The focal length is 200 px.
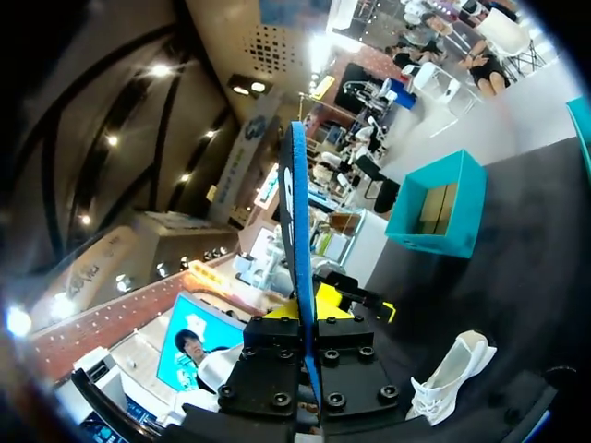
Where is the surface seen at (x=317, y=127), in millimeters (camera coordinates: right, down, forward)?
(290, -3463, 6171)

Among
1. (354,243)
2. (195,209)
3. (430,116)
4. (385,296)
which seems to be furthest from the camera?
(195,209)

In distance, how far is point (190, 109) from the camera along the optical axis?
13.274 feet

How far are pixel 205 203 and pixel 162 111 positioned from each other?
13.098 feet

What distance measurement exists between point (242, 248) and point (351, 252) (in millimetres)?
6212

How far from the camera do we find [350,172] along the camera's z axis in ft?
16.912

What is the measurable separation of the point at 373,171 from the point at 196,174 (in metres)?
5.863

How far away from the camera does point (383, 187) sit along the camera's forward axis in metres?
2.234

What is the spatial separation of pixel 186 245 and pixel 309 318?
19.835 ft

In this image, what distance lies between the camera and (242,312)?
429.4 cm

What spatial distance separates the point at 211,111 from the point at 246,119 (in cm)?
144.9

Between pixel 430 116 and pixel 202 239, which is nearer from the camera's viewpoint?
pixel 430 116

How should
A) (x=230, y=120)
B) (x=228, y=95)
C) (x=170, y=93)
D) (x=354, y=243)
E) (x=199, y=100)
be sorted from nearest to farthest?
(x=354, y=243) → (x=170, y=93) → (x=199, y=100) → (x=228, y=95) → (x=230, y=120)

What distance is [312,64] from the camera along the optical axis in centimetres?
438.3

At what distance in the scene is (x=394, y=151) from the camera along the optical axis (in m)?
3.479

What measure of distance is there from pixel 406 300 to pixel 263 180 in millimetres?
6808

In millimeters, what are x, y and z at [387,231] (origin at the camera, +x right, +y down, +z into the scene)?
(323, 18, 756)

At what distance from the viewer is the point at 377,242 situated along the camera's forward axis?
58.45 inches

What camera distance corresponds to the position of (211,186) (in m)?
6.598

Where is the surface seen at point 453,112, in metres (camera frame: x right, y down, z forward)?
(1.581, -1.254, 1.394)

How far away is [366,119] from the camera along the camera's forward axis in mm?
5297

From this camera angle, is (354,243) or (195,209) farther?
(195,209)

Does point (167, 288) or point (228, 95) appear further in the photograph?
point (228, 95)
